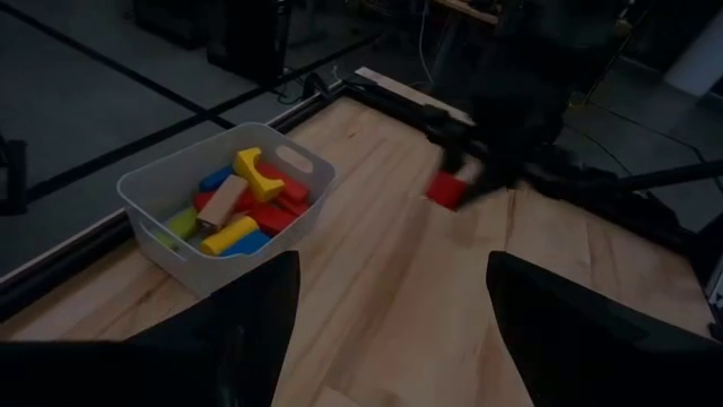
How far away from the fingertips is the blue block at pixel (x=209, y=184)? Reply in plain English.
From the fingertips, the distance to the blue block at pixel (x=209, y=184) comes to 374 mm.
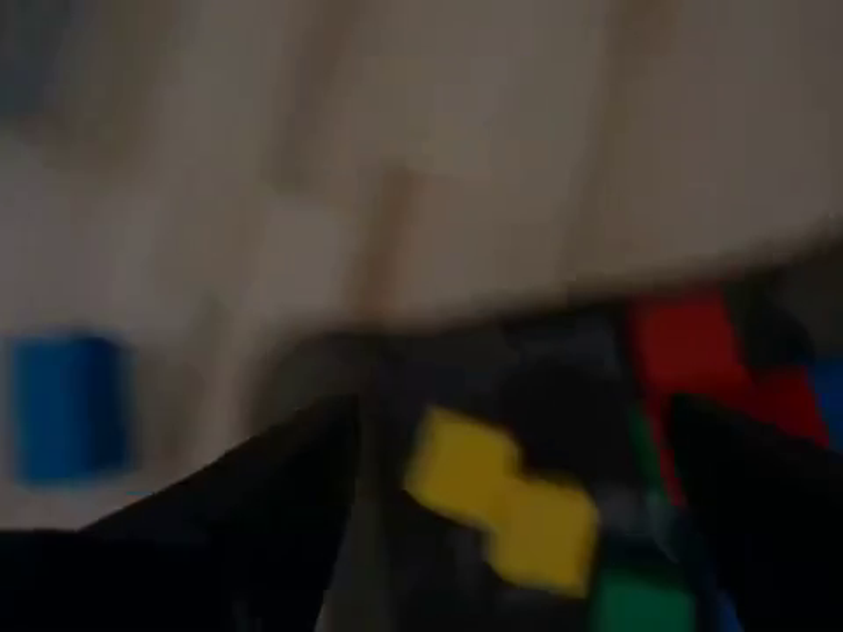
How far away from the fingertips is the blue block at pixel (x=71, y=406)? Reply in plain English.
From the fingertips, the distance to the blue block at pixel (x=71, y=406) comes to 198 mm.
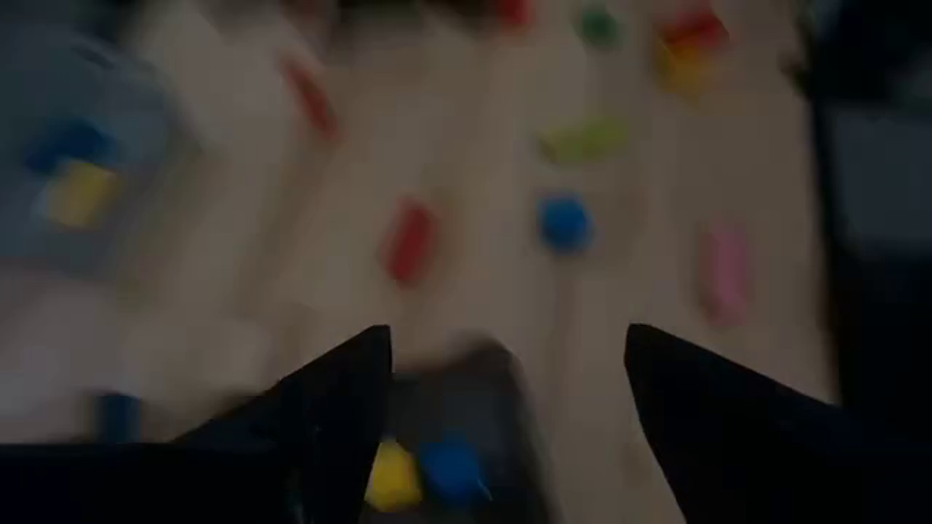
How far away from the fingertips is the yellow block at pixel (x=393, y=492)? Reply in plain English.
From the fingertips, the distance to the yellow block at pixel (x=393, y=492) comes to 238 mm.
